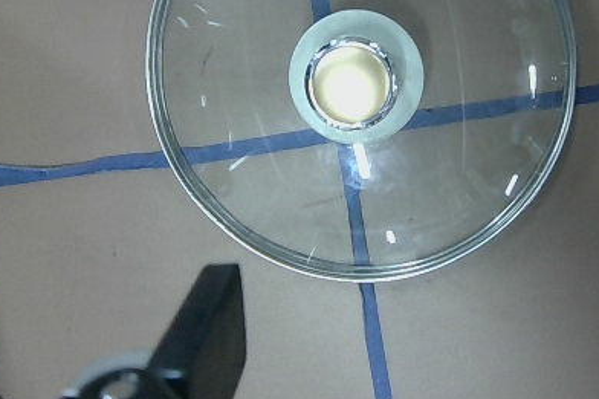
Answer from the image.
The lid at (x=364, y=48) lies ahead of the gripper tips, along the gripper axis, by 19 centimetres.
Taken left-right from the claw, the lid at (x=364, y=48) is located 4 centimetres left.
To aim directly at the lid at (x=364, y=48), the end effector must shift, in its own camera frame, up.
